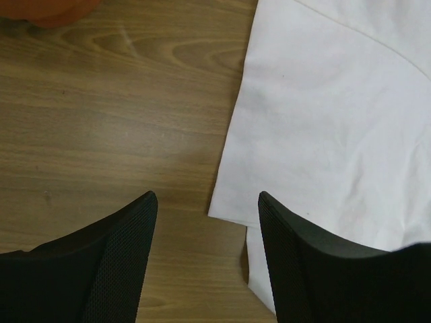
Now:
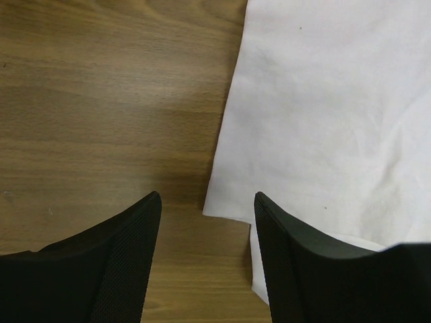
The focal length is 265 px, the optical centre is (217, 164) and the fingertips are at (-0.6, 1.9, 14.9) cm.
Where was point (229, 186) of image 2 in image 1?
[230, 192]
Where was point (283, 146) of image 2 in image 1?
[273, 161]
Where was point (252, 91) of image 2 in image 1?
[248, 118]
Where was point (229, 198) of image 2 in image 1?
[231, 202]
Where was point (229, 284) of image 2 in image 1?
[228, 284]
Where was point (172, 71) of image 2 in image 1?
[189, 102]
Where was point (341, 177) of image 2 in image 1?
[319, 189]
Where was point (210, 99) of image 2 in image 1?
[216, 124]
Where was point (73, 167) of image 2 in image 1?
[104, 173]
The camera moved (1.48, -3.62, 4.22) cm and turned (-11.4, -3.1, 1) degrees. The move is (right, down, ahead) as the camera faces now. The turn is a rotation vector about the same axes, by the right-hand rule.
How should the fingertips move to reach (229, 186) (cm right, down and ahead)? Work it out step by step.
Match in image 1: (230, 192)
Lens distortion: small
With the camera's turn undone = (230, 192) rotated by (11.4, 3.1, -1) degrees = (244, 139)
Disparity in y = 139 - 186 = -47 px
Pixels from centre = 139 - 164 = -25 px
Depth = (focal length * move down - pixels from centre * move ahead) / disparity = (265 * (-3.62) - (-25) * 4.22) / (-47) = (-959.3 - (-105.5)) / (-47) = -853.8 / (-47) = 18.2 cm
Right of the camera = (x - centre x) * depth / focal length = (229 - 217) * 18.2 / 265 = 0.8 cm
Down from the camera = (y - centre y) * depth / focal length = (186 - 164) * 18.2 / 265 = 1.5 cm
Offset = (right, down, depth) - fingertips = (0.8, 1.5, 18.2) - (-0.6, 1.9, 14.9) = (1.4, -0.4, 3.3) cm
Is that point where the fingertips would close? no
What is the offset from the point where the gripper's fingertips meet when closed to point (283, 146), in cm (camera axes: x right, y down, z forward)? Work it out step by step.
Match in image 1: (273, 161)
Lens distortion: small
With the camera's turn undone = (273, 161) rotated by (11.4, 3.1, -1) degrees = (289, 106)
Disparity in y = 106 - 146 = -40 px
Pixels from centre = 106 - 164 = -58 px
Depth = (focal length * move down - pixels from centre * move ahead) / disparity = (265 * (-3.62) - (-58) * 4.22) / (-40) = (-959.3 - (-244.76)) / (-40) = -714.54 / (-40) = 17.9 cm
Right of the camera = (x - centre x) * depth / focal length = (283 - 217) * 17.9 / 265 = 4.5 cm
Down from the camera = (y - centre y) * depth / focal length = (146 - 164) * 17.9 / 265 = -1.2 cm
Offset = (right, down, depth) - fingertips = (4.5, -1.2, 17.9) - (-0.6, 1.9, 14.9) = (5.1, -3.1, 3.0) cm
Is that point where the fingertips would close? no
